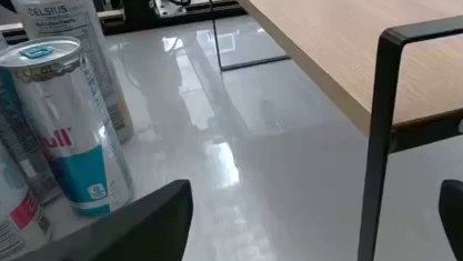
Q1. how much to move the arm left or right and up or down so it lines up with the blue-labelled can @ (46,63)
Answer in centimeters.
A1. 15.9 left, then 2.1 up

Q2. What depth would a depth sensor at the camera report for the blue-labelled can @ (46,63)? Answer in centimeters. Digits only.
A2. 22.3

